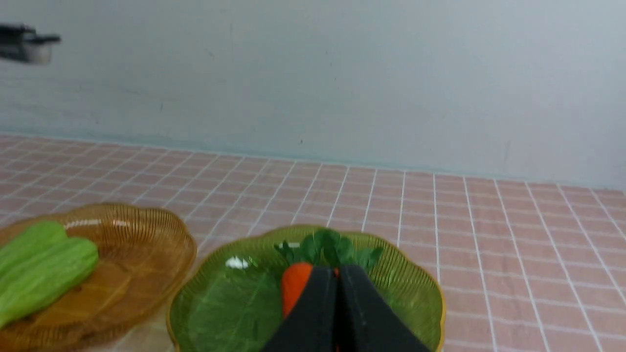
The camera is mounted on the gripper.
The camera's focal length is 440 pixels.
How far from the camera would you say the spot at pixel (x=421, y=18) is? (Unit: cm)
62.5 cm from the camera.

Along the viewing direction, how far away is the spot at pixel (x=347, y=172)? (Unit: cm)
69.1 cm or so.

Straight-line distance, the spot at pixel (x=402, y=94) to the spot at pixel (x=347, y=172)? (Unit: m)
~0.145 m

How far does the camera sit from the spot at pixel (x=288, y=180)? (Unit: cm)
Close to 66.0 cm.

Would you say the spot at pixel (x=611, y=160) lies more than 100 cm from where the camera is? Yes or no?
no

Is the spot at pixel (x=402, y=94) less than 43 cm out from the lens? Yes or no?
no

